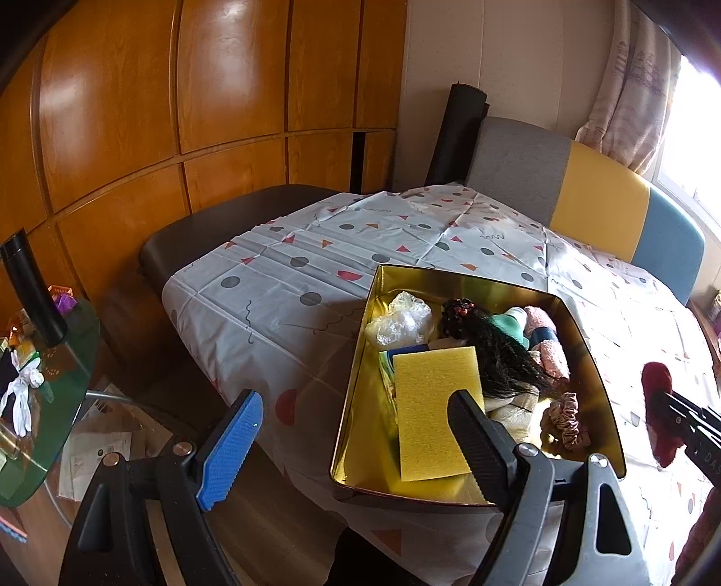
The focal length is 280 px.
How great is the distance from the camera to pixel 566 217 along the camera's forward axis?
758 mm

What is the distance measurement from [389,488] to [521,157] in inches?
44.69

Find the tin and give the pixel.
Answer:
[361, 360]

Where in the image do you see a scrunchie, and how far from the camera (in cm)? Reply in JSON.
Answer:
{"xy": [566, 419], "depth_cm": 20.5}

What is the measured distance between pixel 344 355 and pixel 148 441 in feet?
1.711

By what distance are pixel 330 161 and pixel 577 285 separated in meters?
1.000

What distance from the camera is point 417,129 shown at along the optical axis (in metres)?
1.218

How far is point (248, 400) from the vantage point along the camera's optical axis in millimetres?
100

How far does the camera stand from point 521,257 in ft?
1.667

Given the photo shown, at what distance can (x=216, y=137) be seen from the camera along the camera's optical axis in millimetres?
602

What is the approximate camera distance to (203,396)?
2.597 ft

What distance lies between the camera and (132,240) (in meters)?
0.543

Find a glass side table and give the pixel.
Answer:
(66, 391)

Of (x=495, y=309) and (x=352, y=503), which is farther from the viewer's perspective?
(x=495, y=309)

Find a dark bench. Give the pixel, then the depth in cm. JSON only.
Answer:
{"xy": [216, 225], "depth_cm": 57.4}

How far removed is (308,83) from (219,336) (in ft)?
3.074

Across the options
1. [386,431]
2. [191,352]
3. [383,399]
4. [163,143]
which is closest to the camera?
[386,431]

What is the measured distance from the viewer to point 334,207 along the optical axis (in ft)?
2.118

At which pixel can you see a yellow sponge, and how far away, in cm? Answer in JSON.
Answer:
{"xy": [434, 412], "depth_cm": 19.3}

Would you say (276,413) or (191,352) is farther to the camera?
(191,352)

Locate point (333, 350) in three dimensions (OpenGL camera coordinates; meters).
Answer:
(-0.024, -0.040, -0.305)

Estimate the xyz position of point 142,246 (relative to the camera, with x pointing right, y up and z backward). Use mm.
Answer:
(-579, 188, -576)

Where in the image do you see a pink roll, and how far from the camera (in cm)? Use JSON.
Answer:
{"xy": [547, 347], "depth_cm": 26.3}
